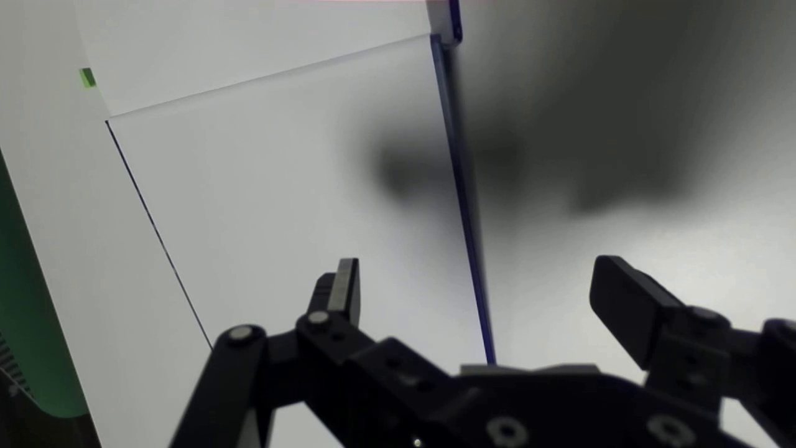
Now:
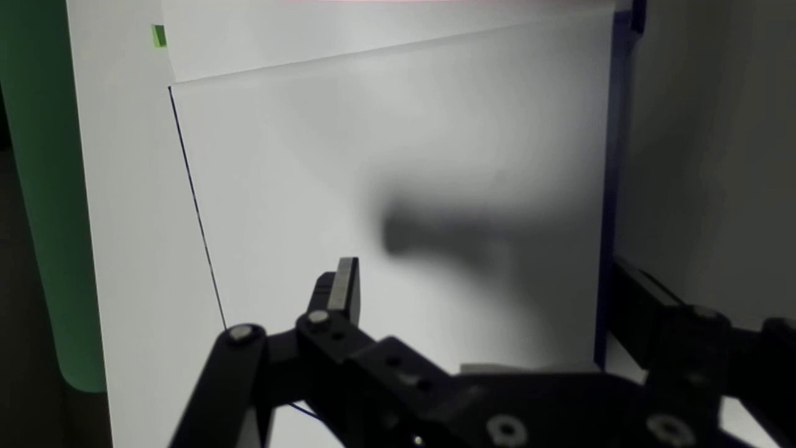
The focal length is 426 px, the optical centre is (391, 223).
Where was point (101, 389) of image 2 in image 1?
[81, 413]
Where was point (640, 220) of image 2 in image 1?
[484, 172]
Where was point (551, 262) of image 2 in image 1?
[436, 211]
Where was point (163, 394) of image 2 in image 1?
[148, 397]
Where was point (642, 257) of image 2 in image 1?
[490, 197]
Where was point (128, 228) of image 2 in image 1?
[83, 254]
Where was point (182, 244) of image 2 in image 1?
[142, 257]
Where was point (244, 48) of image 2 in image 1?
[172, 81]
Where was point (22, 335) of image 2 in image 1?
out of view
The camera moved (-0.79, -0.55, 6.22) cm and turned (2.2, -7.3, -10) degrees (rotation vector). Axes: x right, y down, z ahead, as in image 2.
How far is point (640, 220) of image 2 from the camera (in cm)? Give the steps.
Match in image 1: (484, 172)
Lens distortion: small
Without the rotation = (484, 172) rotated by (-2.2, 7.3, 10) degrees = (549, 209)
Shift in x = 549 - 640 = -91 px
Pixels from centre = 549 - 391 = 158 px
Depth = (focal length * move right - pixels from centre * move ahead) / shift = (426 * (-0.79) - 158 * 6.22) / (-91) = (-336.54 - 982.76) / (-91) = -1319.3 / (-91) = 14.5 cm
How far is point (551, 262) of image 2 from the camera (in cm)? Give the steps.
Match in image 1: (436, 211)
Lens distortion: small
Without the rotation = (436, 211) rotated by (-2.2, 7.3, 10) degrees = (492, 240)
Shift in x = 492 - 551 = -59 px
Pixels from centre = 492 - 391 = 101 px
Depth = (focal length * move right - pixels from centre * move ahead) / shift = (426 * (-0.79) - 101 * 6.22) / (-59) = (-336.54 - 628.22) / (-59) = -964.76 / (-59) = 16.4 cm
